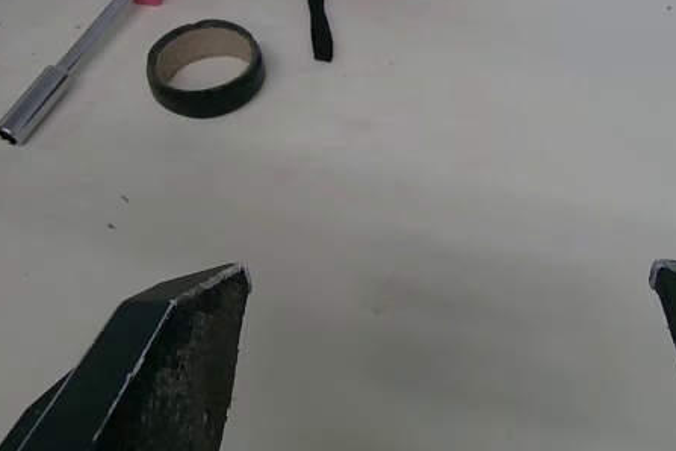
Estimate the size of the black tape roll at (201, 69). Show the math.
Actual size: about 4.2 cm
Endpoints: (150, 83), (260, 55)
Apparent size = sqrt((260 - 150)^2 + (83 - 55)^2) = 114 px
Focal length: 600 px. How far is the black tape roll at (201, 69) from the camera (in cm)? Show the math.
Distance from the camera = focal length * actual size / apparent size = 600 * 4.2 / 114 = 22.1 cm
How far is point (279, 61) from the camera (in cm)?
23.9
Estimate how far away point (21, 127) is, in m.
0.211
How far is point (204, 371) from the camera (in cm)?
8.0
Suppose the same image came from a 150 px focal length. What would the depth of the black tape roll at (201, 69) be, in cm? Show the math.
Distance from the camera = focal length * actual size / apparent size = 150 * 4.2 / 114 = 5.5 cm
